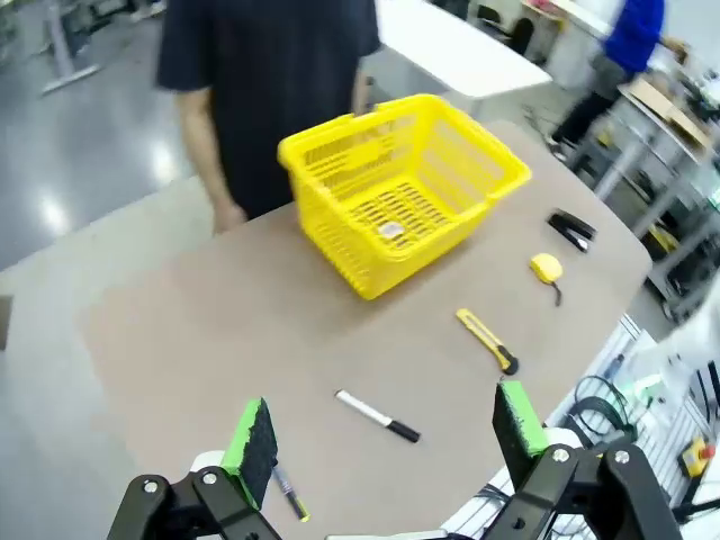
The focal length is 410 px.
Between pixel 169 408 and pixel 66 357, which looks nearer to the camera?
pixel 169 408

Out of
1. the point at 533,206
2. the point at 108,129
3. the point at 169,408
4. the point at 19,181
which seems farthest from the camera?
the point at 108,129

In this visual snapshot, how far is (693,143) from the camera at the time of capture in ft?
4.968

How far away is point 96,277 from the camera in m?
1.524

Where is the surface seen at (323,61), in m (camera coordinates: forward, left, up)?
(0.687, 0.065, 0.394)

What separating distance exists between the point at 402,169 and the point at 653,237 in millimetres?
2126

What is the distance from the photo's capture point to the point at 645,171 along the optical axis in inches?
98.96

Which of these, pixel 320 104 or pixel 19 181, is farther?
pixel 19 181

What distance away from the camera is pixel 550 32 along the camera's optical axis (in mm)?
2754

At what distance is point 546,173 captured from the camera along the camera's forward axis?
0.976 meters

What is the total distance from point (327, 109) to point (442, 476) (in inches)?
27.32

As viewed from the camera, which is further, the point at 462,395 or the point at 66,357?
the point at 66,357

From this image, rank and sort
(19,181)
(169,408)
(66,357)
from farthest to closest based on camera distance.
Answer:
(19,181) → (66,357) → (169,408)

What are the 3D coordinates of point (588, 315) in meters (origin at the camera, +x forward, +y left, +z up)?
(0.745, -0.474, -0.087)

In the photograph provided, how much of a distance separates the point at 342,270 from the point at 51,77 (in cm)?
326.8

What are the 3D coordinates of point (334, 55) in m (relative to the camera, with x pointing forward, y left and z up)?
(0.693, 0.044, 0.410)

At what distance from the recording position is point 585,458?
0.285 ft

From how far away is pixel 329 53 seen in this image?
0.682 meters

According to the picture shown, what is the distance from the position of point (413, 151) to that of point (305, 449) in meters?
0.590

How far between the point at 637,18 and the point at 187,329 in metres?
2.393

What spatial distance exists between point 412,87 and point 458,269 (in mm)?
2245

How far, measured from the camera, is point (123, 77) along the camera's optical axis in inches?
92.44

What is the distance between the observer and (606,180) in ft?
6.529
